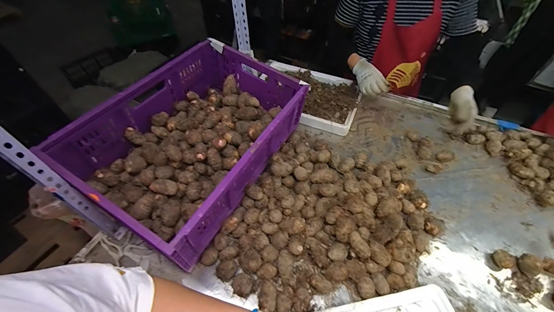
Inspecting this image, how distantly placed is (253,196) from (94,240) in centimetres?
43.9

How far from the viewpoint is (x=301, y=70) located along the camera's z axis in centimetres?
101.0

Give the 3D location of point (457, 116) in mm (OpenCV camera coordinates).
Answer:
(572, -124, 757)

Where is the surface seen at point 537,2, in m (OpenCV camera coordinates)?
(1.698, -1.002, 1.562)

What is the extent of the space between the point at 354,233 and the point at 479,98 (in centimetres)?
219.1

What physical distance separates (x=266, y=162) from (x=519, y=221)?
781mm

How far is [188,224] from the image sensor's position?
465 mm

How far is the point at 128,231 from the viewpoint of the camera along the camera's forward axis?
67.8 centimetres

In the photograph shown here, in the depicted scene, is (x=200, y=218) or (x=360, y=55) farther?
(x=360, y=55)

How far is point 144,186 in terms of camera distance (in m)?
0.650

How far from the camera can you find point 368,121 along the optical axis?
0.961m

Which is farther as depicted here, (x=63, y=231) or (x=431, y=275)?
(x=63, y=231)

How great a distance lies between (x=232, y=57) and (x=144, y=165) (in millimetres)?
468

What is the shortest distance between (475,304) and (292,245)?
0.465 m

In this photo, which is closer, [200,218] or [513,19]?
[200,218]

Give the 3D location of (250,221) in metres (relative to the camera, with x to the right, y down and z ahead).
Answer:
(-0.074, 0.184, 0.668)

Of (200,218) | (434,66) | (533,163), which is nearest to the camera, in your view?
(200,218)

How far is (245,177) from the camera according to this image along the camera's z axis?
2.279 ft

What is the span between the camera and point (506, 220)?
2.335 feet

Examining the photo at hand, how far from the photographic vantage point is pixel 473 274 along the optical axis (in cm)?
62.4

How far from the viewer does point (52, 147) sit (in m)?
0.532

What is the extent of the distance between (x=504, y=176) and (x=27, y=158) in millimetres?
1264

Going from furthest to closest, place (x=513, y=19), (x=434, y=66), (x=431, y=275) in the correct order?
(x=513, y=19)
(x=434, y=66)
(x=431, y=275)
